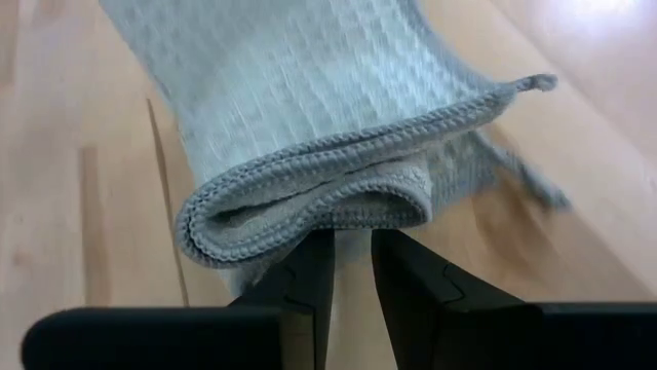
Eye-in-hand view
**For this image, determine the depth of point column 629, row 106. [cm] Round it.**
12

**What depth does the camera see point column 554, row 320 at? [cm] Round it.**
4

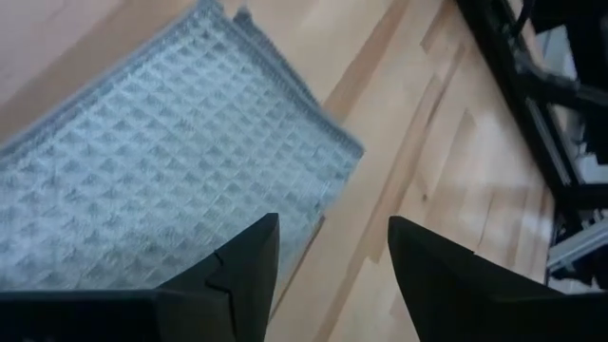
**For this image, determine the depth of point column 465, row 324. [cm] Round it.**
6

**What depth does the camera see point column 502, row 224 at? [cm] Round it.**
34

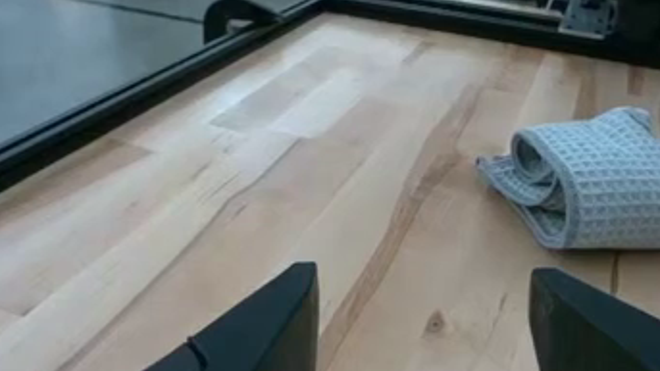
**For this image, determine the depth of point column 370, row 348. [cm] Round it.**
30

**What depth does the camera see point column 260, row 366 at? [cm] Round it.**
7

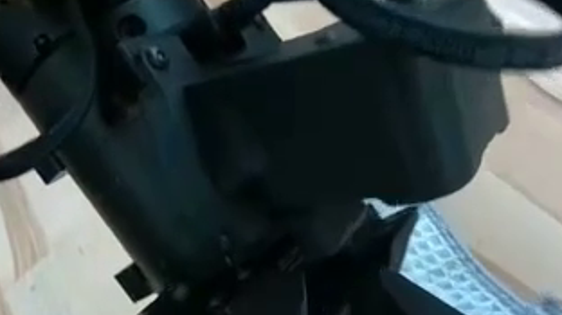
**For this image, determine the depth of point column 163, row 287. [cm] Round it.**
15

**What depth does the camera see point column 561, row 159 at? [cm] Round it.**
29

